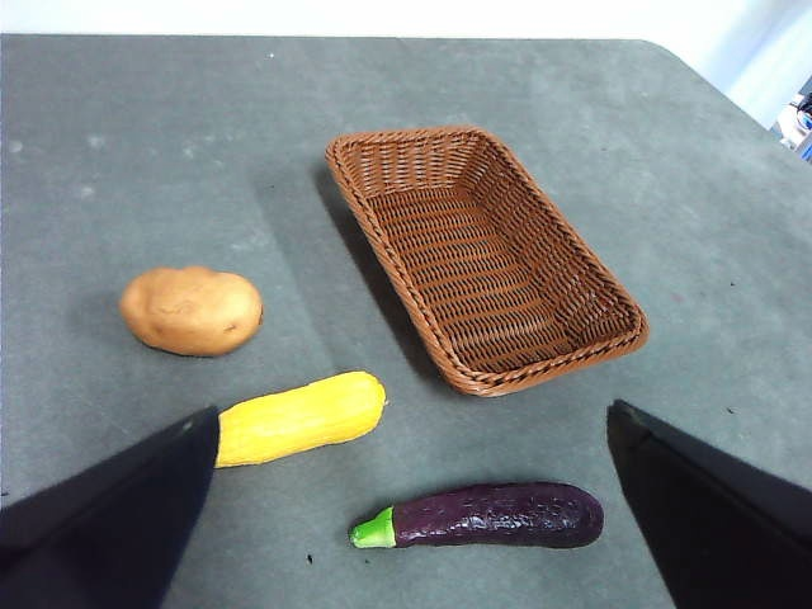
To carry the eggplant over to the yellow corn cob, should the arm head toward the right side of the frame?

no

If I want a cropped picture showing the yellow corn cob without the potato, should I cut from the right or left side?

left

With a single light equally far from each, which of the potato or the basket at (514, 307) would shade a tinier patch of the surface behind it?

the potato

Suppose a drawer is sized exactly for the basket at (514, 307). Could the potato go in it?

yes

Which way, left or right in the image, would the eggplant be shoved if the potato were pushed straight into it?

right

